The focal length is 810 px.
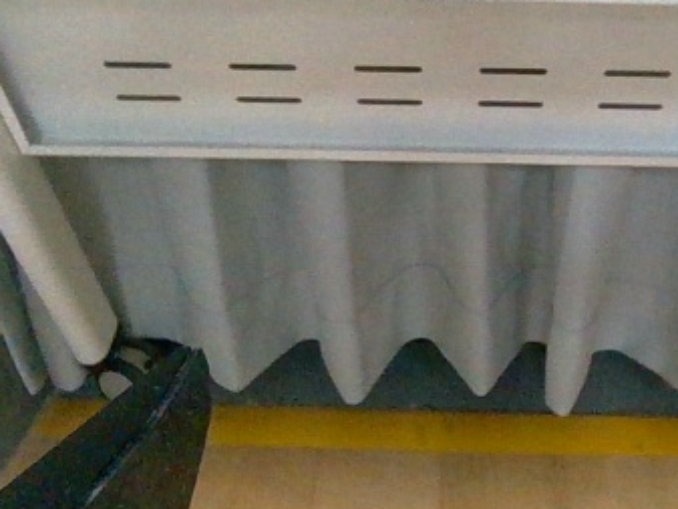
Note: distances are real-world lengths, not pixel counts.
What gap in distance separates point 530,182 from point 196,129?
31.1cm

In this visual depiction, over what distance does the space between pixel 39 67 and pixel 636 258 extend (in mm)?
555

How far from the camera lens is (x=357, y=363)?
82.0 centimetres

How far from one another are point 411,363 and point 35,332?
1.240 ft

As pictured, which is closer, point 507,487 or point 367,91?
point 367,91

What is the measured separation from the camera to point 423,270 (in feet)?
2.65

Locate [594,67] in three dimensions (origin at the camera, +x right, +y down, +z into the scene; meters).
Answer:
(0.179, -0.131, 0.539)

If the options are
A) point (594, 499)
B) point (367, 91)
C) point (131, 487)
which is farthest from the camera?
point (594, 499)

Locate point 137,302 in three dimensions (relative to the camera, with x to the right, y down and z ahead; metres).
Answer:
(-0.199, 0.047, 0.847)

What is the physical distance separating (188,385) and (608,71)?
20.08 inches

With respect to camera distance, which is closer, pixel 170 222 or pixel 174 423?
pixel 174 423

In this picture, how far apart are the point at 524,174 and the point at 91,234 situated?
16.31 inches

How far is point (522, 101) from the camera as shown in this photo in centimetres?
56.7

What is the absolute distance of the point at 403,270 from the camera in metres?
0.81

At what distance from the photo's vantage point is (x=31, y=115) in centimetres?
60.3

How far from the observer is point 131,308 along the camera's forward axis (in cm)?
85.2

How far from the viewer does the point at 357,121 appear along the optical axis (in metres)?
0.59

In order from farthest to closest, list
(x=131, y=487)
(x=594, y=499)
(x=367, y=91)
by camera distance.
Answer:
(x=594, y=499) > (x=367, y=91) > (x=131, y=487)

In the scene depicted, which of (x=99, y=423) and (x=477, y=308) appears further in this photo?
(x=477, y=308)

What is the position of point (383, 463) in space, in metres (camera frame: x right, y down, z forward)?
(0.045, 0.202, 0.801)

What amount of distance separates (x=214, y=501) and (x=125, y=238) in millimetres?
262

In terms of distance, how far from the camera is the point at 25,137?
606 mm

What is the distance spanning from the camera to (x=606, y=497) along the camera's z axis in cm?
75.3
